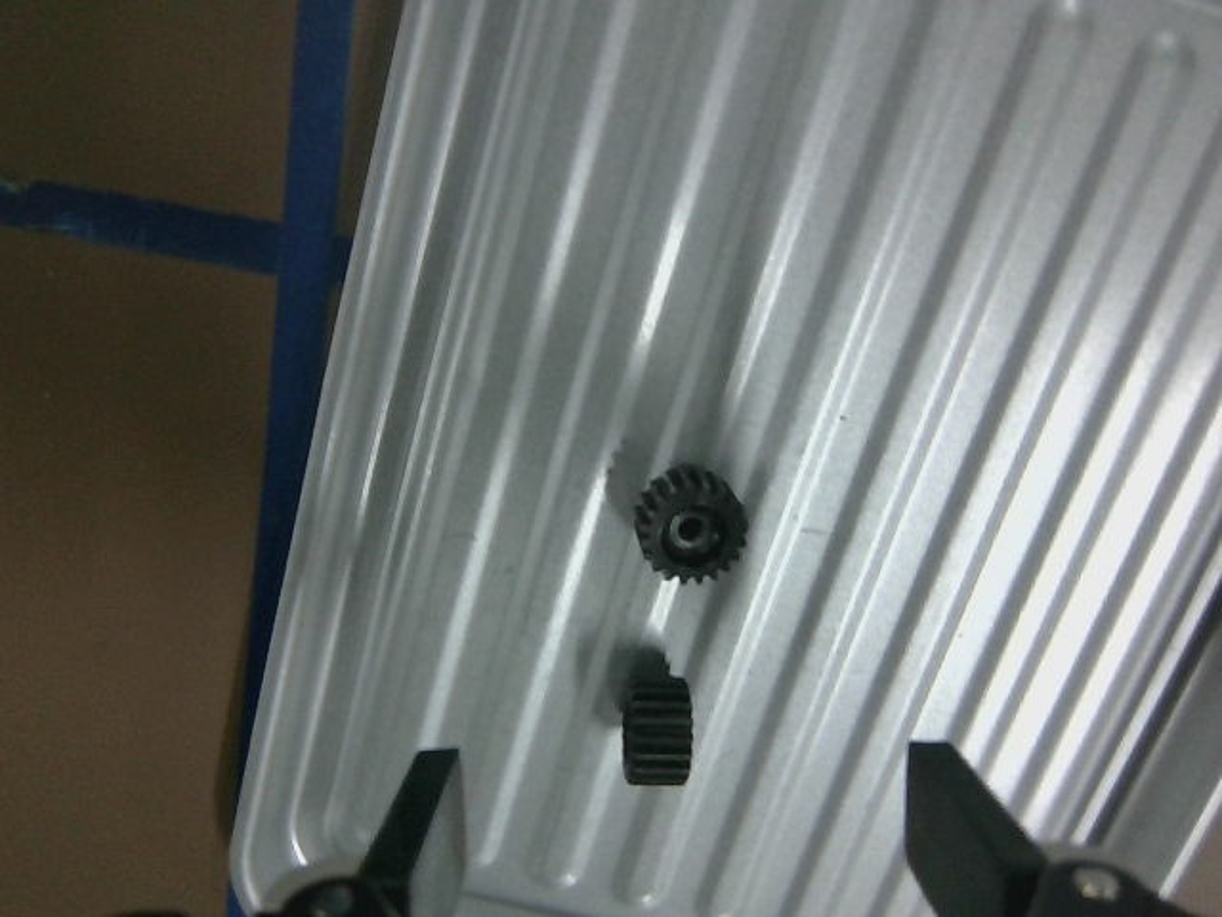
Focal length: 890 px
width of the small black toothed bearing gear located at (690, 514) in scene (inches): 0.8
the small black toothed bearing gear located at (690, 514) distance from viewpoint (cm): 17.1
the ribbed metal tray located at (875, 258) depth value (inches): 6.6
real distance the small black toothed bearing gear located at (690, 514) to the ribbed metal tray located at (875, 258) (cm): 6.0
